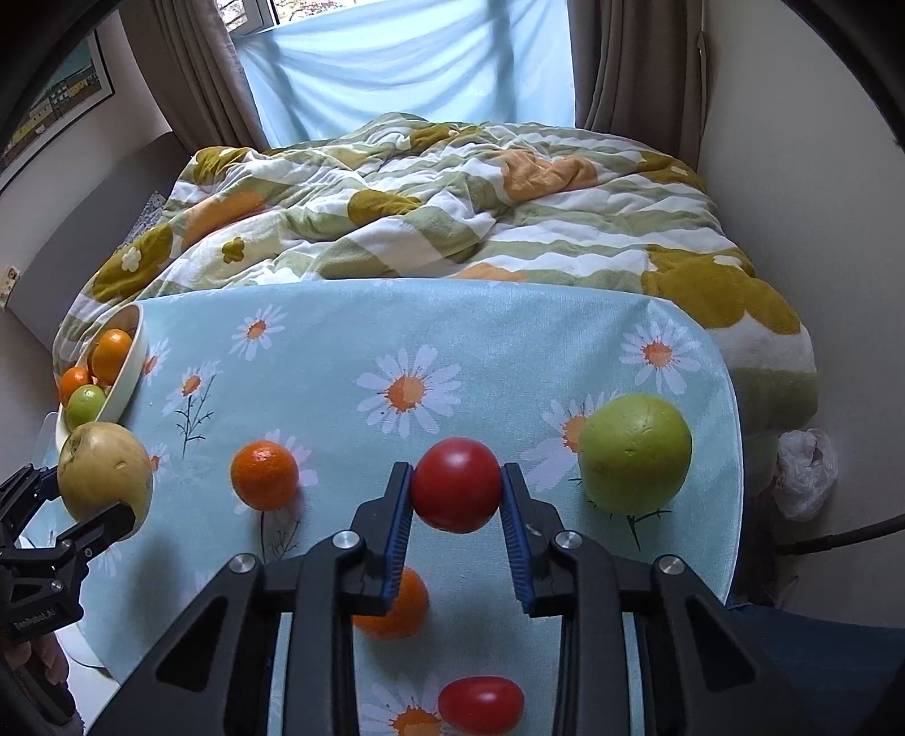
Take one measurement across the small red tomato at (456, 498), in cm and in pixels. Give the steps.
Actual span ≈ 3.2 cm
Endpoints: (456, 437), (456, 533)
Span in pixels = 533 − 437 = 96 px
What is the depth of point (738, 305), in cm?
28.1
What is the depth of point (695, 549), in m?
0.12
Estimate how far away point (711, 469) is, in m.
0.13
